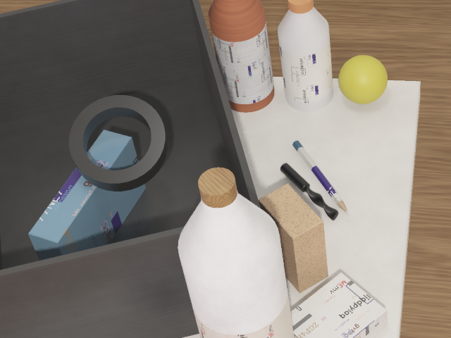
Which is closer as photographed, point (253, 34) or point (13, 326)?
point (13, 326)

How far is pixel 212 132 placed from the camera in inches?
51.40

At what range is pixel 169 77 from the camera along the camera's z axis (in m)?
1.366

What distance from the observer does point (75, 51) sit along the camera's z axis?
4.280 ft

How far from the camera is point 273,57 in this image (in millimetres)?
2498

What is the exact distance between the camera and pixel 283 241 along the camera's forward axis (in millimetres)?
1089

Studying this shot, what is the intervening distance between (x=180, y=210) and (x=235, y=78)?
184 mm

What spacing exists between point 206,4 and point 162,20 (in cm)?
139.1

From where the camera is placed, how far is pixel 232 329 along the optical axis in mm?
913

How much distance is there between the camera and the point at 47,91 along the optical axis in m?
1.342

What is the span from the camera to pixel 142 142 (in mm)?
1309

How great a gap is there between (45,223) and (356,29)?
5.099ft

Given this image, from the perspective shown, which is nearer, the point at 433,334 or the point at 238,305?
the point at 238,305

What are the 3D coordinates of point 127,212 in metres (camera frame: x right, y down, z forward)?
(-0.115, 0.051, 1.228)

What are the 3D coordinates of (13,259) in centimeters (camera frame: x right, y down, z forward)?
(-24.6, 10.5, 120.7)

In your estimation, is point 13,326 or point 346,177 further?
point 346,177

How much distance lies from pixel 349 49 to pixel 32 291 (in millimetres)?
1607

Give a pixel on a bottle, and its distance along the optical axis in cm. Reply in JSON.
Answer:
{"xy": [234, 264], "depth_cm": 85.6}
